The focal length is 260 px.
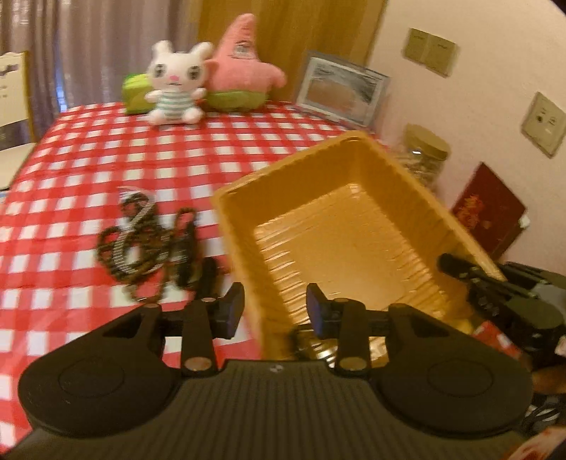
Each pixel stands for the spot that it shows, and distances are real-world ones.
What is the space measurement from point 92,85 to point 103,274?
55.99 inches

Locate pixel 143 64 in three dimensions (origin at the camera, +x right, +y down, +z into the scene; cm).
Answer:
(-71.2, -85.6, 109.8)

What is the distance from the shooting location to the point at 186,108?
0.474m

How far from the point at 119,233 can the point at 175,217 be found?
0.077m

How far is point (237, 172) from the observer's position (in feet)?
1.366

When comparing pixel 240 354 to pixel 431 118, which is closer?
pixel 240 354

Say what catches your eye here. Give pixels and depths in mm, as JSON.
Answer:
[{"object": "gold plastic tray", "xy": [354, 226], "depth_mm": 310}]

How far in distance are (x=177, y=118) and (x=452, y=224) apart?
0.502 meters

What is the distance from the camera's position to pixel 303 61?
61.1 centimetres

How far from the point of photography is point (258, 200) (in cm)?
31.7

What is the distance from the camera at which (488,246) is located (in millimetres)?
274

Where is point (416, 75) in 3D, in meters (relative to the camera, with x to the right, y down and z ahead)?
(0.338, -0.358, 0.497)

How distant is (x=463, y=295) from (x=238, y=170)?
0.364 metres

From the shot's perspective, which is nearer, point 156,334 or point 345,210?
point 156,334

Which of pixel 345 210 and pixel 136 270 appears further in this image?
pixel 345 210

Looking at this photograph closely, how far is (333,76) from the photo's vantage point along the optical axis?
57.4cm

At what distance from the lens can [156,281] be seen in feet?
0.842

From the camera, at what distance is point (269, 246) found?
31.6cm
